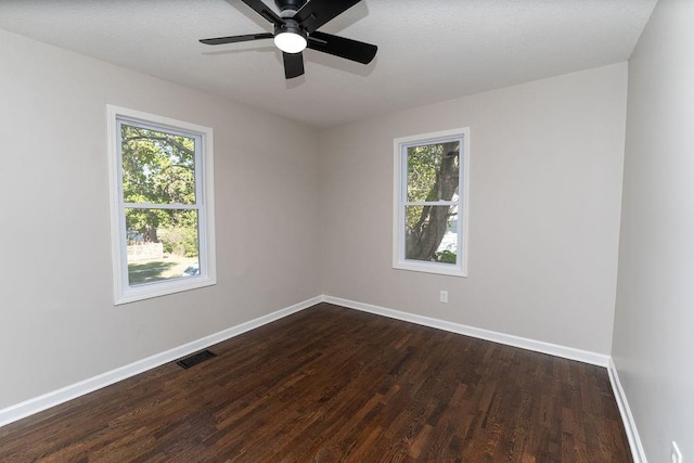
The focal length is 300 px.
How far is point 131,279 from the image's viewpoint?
8.52 ft

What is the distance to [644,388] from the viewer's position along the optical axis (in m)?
1.63

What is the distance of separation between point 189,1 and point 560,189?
3111 millimetres

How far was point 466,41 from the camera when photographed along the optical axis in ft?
6.82

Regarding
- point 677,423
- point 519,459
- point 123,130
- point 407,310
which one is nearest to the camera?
point 677,423

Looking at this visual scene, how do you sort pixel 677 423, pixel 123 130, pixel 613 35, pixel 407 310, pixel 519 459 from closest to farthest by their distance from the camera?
pixel 677 423 < pixel 519 459 < pixel 613 35 < pixel 123 130 < pixel 407 310

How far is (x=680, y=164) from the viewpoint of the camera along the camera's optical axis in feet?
4.27

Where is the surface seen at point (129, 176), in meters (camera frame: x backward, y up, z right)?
(-2.55, 0.47, -1.86)

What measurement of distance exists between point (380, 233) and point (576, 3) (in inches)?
104

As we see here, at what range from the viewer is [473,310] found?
3178mm

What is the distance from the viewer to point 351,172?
400 centimetres

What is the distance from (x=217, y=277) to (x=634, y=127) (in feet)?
12.3

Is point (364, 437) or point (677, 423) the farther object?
point (364, 437)

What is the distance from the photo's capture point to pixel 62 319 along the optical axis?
216 cm

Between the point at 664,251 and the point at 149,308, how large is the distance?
3525 millimetres

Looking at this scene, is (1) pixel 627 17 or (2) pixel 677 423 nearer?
(2) pixel 677 423

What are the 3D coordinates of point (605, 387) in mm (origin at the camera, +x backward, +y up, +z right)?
(-2256, -1185, 1963)

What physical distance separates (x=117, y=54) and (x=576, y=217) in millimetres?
3928

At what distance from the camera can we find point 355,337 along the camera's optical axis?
3189 millimetres

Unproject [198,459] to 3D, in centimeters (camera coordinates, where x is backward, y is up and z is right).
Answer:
(-164, -126, -82)

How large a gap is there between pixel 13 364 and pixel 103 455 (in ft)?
3.18

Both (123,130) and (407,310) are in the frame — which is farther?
(407,310)

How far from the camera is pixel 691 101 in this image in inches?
47.6
